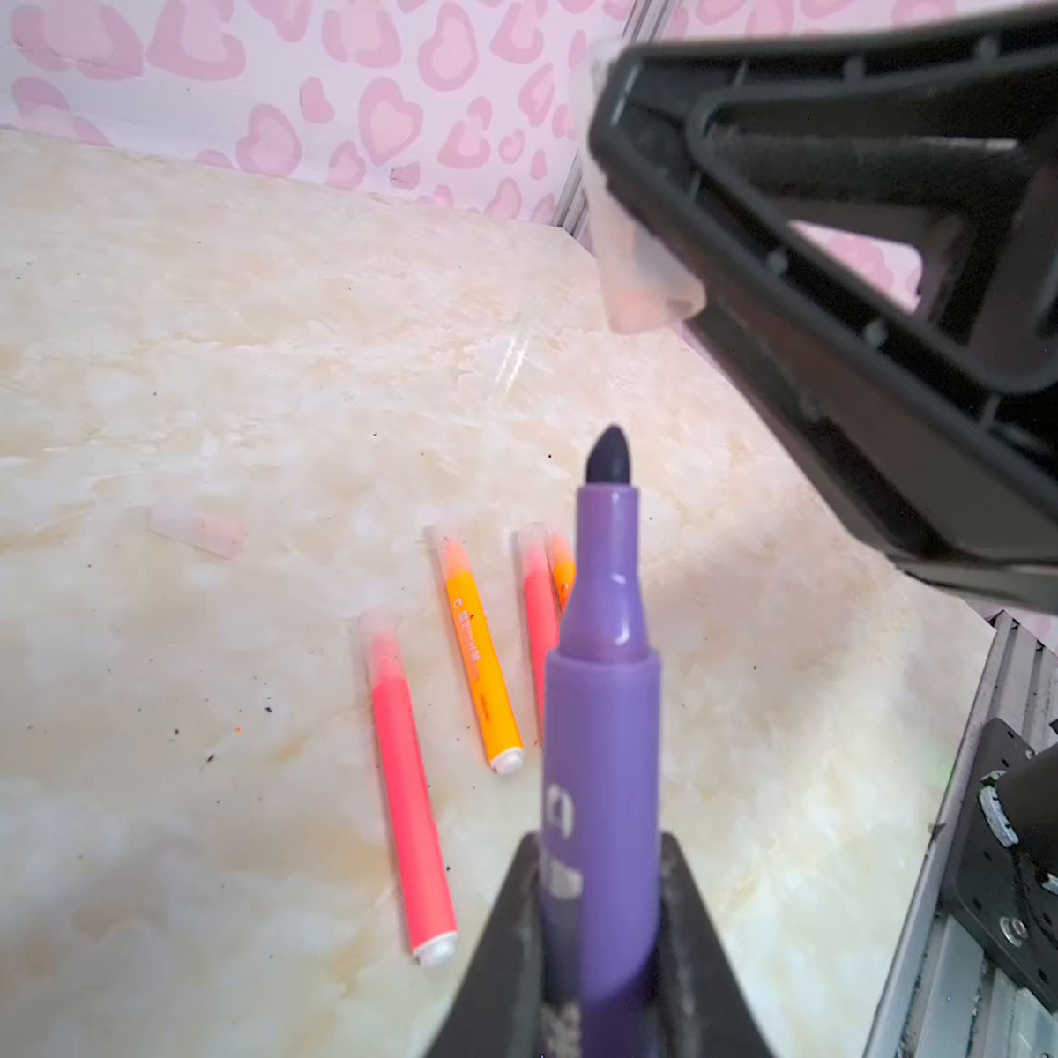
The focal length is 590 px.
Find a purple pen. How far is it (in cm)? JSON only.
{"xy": [601, 666], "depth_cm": 6.6}
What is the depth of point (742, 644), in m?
0.396
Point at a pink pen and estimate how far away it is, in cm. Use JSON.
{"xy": [531, 541], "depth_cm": 36.6}
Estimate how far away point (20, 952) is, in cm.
16.3
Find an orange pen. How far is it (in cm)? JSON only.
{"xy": [502, 740], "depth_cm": 25.8}
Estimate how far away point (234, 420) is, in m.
0.324
